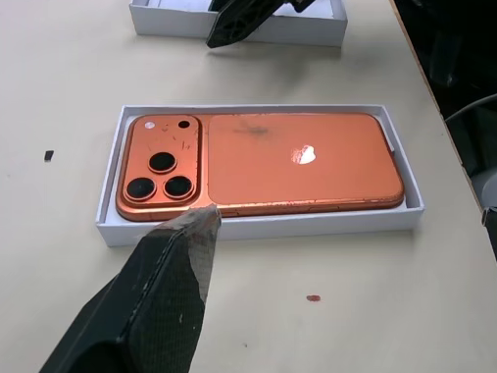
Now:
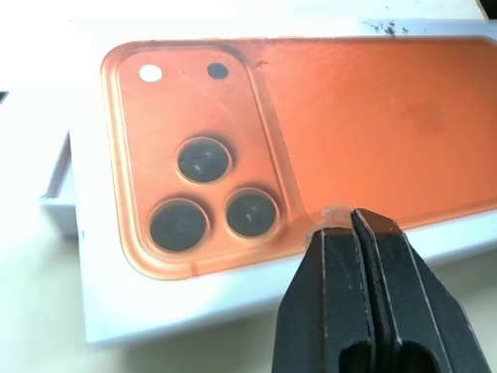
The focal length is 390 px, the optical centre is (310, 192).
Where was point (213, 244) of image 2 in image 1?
moved
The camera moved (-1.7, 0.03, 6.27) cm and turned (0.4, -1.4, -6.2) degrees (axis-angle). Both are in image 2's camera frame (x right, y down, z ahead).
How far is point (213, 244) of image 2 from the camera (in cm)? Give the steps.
Match in image 1: it moved, so can't triangulate
Depth ≈ 10.7 cm
